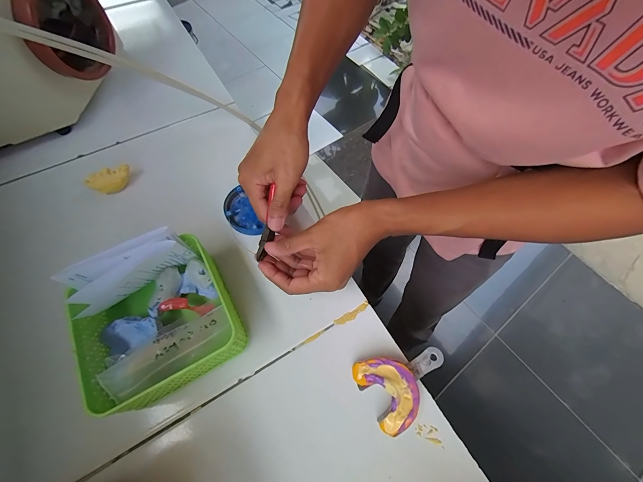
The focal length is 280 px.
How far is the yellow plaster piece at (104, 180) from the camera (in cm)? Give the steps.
Edge pixels: (84, 183), (130, 173)
Real size ≈ 6.6 cm
Apparent size = √((130 − 84)² + (183 − 173)²) = 47 px
Depth = focal length × real size ÷ apparent size = 280 × 6.6 ÷ 47 = 39.3 cm
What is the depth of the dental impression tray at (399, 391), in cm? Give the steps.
Edge pixels: (352, 367), (441, 366)
Real size ≈ 9.2 cm
Apparent size = √((441 − 352)² + (367 − 366)²) = 89 px
Depth = focal length × real size ÷ apparent size = 280 × 9.2 ÷ 89 = 28.9 cm
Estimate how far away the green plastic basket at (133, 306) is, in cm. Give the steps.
Edge pixels: (78, 378), (228, 291)
Real size ≈ 17.5 cm
Apparent size = √((228 − 78)² + (378 − 291)²) = 173 px
Depth = focal length × real size ÷ apparent size = 280 × 17.5 ÷ 173 = 28.3 cm
